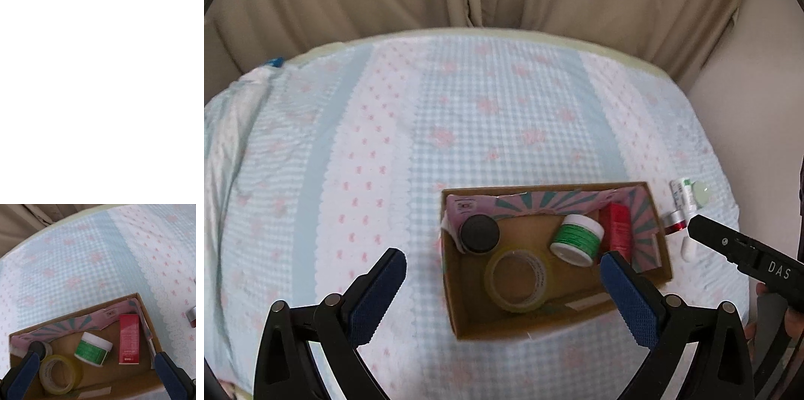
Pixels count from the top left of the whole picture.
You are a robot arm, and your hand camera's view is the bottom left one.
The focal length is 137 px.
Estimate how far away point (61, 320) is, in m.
0.26
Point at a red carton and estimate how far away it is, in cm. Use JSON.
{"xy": [128, 338], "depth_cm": 26.1}
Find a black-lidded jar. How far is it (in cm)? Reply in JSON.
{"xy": [38, 348], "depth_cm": 30.4}
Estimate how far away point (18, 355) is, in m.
0.28
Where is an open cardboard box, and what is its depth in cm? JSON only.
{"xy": [140, 387], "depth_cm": 19.2}
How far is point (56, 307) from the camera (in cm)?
38.1
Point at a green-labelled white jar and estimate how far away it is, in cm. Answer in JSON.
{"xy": [92, 349], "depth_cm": 25.2}
